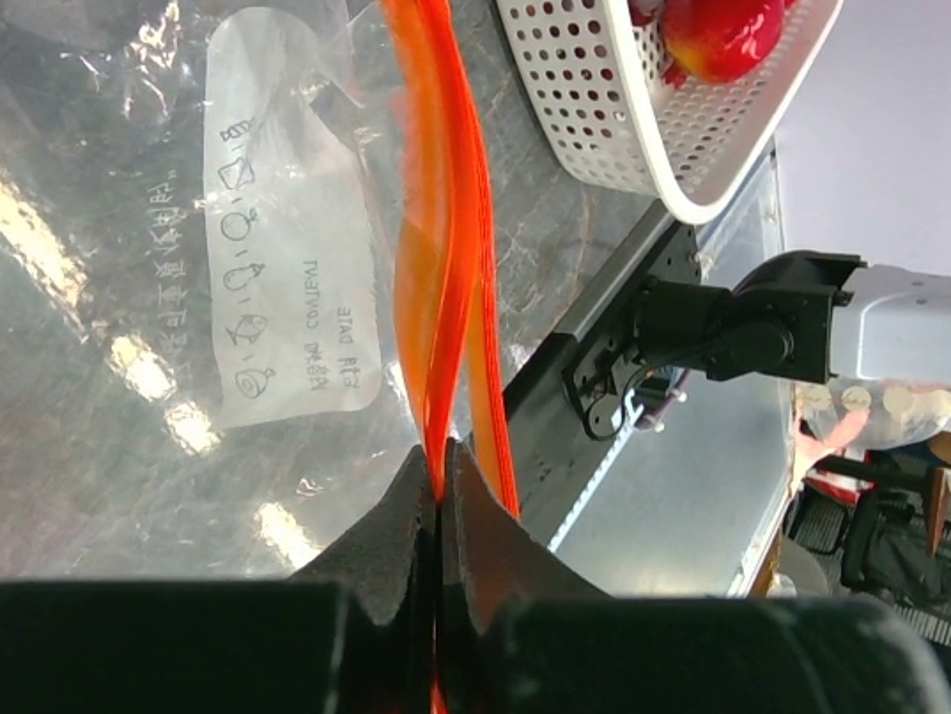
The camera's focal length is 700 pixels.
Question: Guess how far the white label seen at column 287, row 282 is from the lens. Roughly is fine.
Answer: 12 inches

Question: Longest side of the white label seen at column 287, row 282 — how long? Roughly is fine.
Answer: 7 inches

